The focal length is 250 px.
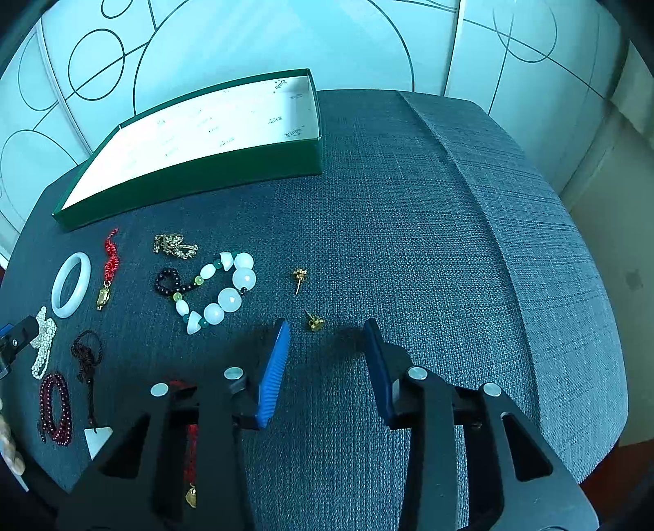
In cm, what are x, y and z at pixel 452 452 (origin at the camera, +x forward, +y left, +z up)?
(4.2, -3.0, -4.5)

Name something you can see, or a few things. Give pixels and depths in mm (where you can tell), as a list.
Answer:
- gold charm (110, 266): 151 mm
- chunky white-bead bracelet (220, 292)
- green box (196, 179): 179 mm
- pale jade bangle (71, 283)
- grey-blue woven fabric (429, 213): 175 mm
- small stud earring (314, 322): 132 mm

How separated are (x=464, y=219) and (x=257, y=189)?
0.164 m

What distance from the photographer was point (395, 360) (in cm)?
8.3

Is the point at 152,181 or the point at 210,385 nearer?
the point at 210,385

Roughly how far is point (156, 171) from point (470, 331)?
0.254m

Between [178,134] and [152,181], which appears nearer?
[152,181]

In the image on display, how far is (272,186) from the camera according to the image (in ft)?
0.629

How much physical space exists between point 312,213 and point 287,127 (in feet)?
0.436

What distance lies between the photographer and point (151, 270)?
15.5 cm

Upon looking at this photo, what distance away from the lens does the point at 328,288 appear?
146 mm

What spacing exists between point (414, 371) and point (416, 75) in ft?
1.445

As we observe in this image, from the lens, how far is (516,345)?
0.121 meters

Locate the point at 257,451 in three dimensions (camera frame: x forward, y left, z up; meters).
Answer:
(0.100, 0.035, -0.095)

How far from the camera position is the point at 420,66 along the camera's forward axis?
0.295 metres

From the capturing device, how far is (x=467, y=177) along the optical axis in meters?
0.197

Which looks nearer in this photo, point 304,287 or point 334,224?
point 304,287

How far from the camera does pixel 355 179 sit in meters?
0.192
